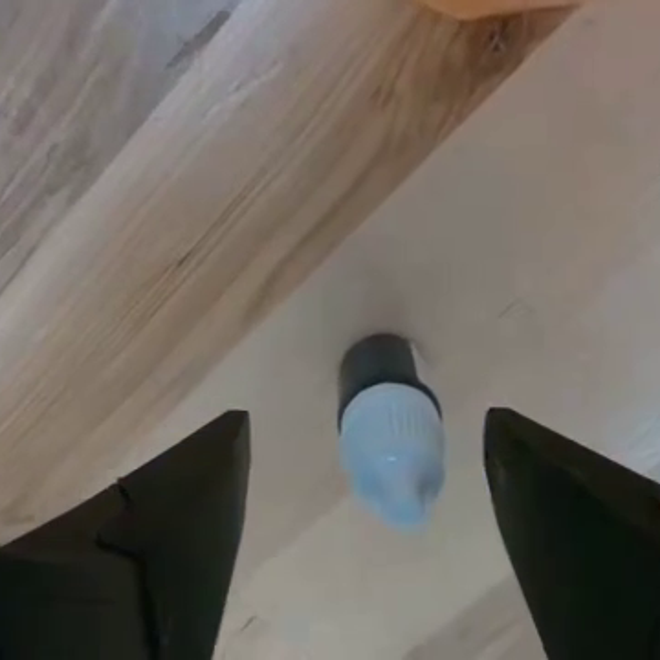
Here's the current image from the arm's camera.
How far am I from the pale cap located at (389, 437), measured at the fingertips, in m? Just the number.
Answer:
0.012
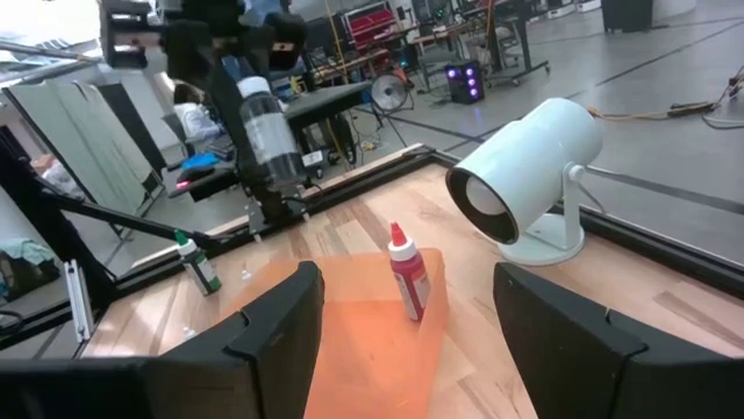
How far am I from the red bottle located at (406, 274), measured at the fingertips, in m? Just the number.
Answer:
0.292
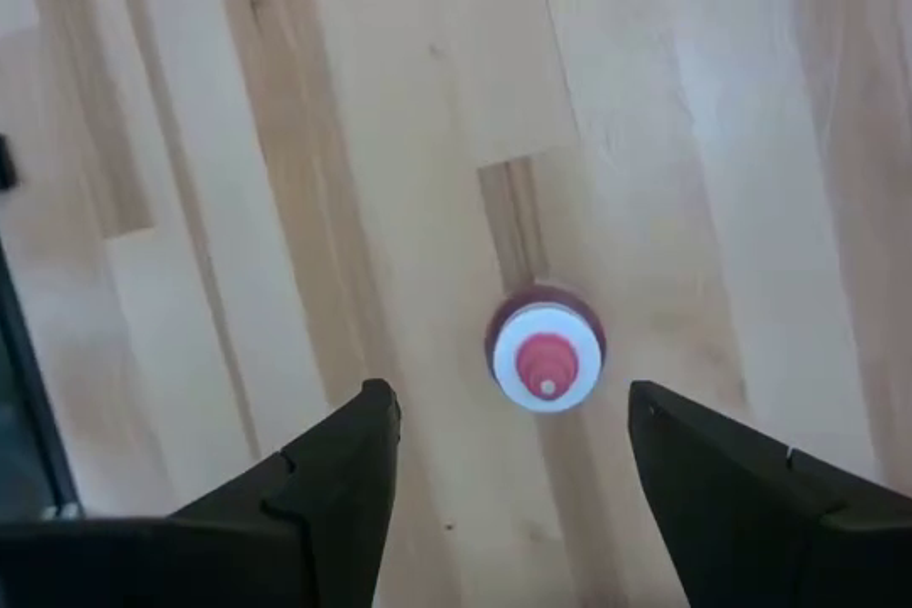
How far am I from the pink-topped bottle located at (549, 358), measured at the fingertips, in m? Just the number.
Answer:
0.031
